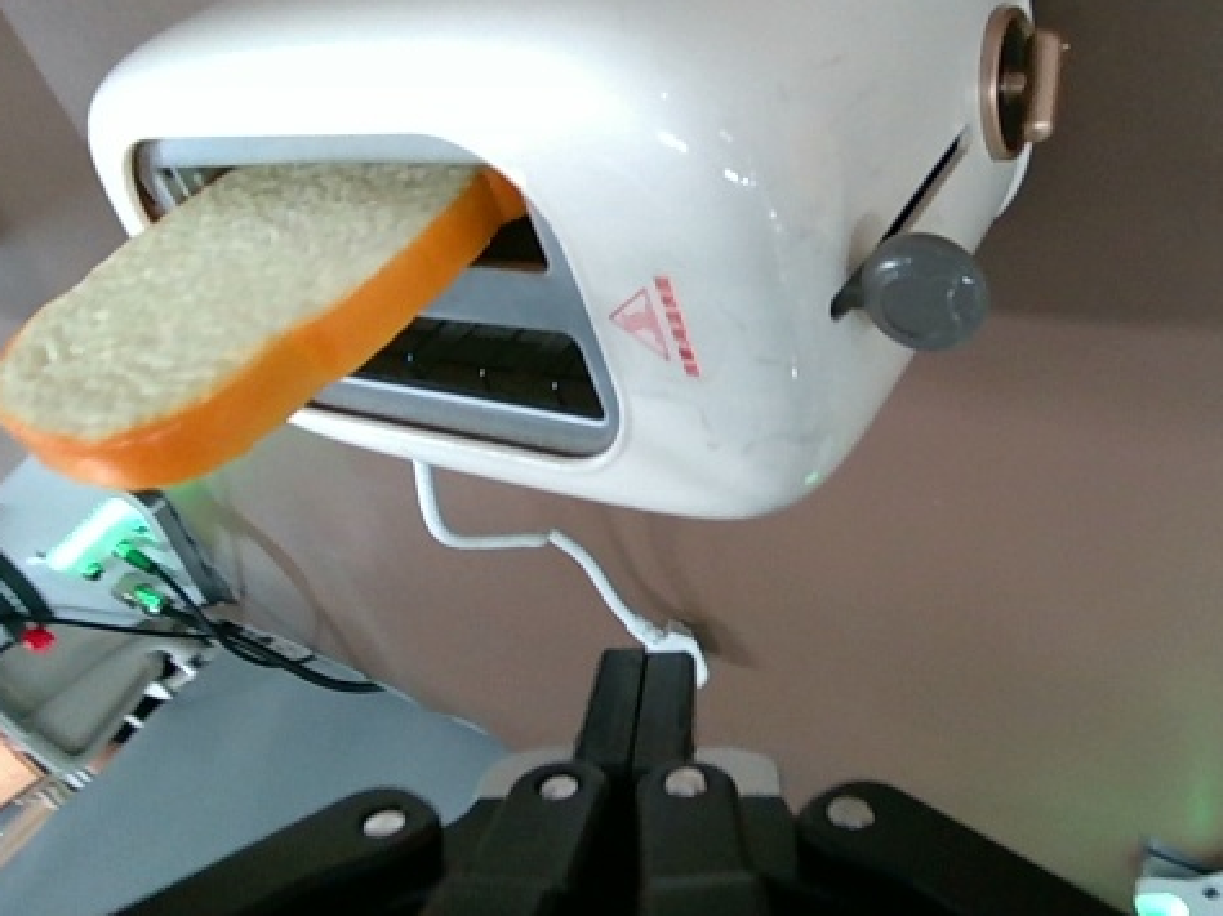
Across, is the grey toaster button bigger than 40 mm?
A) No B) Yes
A
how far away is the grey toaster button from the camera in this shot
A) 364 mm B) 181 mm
B
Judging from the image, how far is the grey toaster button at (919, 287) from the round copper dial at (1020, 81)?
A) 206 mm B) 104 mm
B
